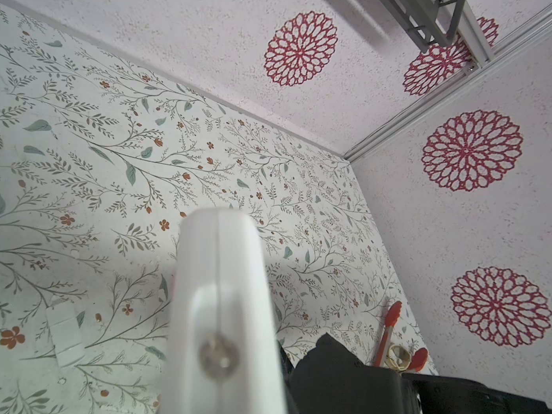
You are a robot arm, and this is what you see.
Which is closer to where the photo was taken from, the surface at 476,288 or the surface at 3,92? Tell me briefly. The surface at 3,92 is nearer.
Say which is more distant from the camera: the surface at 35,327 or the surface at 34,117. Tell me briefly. The surface at 34,117 is the farther one.
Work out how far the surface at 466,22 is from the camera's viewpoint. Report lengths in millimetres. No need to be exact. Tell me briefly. The camera is 673 mm from the surface at 466,22.
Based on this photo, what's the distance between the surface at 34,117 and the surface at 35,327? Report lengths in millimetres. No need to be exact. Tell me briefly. About 256 mm apart.
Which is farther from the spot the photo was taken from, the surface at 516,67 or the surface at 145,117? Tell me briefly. the surface at 516,67
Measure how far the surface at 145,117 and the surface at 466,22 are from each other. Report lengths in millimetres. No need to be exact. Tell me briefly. 721 mm or so.
